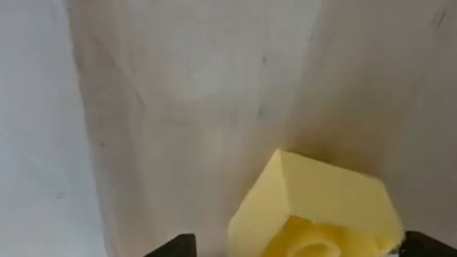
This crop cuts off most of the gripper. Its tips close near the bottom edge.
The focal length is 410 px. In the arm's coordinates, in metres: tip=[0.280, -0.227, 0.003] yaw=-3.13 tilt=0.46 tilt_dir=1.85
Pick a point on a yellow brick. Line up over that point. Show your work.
Yellow brick: at (314, 224)
Spot straight below the gripper: (301, 248)
Gap right in the image ≈ 0.001 m
Gap up in the image ≈ 0.014 m
Image right, in the arm's axes = (cos(yaw), sin(yaw)) = (cos(-3.13), sin(-3.13)) = (-1.000, -0.012)
Image up, in the arm's axes = (-sin(yaw), cos(yaw)) = (0.012, -1.000)
Move = gap right × image right + gap up × image up = 0.001 × (-1.000, -0.012) + 0.014 × (0.012, -1.000) = (-0.001, -0.014) m
Target = tip + move = (0.280, -0.227) + (-0.001, -0.014) = (0.279, -0.241) m
Length of the move = √((-0.001)² + (-0.014)²) = 0.014 m
Lined up before the move (within 0.02 m)? 0.014 < 0.02, so yes
